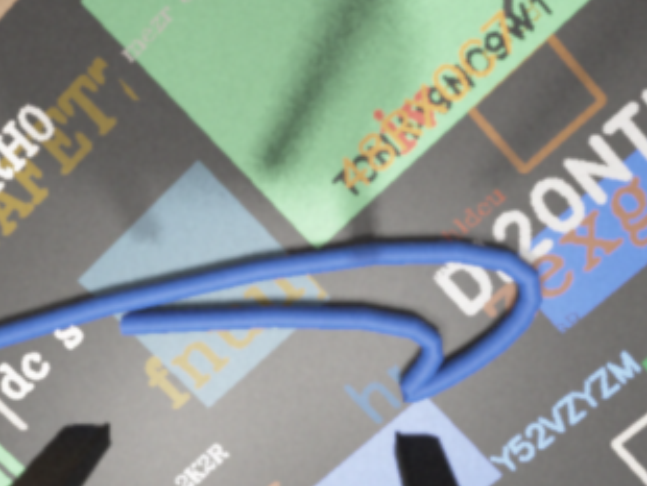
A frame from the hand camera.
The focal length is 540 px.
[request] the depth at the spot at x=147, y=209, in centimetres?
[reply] 15.0 cm from the camera.
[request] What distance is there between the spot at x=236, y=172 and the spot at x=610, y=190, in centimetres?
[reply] Roughly 10.1 cm in a straight line.
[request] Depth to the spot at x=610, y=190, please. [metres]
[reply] Close to 0.146 m.
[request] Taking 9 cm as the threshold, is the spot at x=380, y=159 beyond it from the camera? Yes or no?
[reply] Yes
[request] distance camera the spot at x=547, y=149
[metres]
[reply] Its depth is about 0.145 m.
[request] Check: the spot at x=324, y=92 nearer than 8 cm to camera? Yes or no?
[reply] No
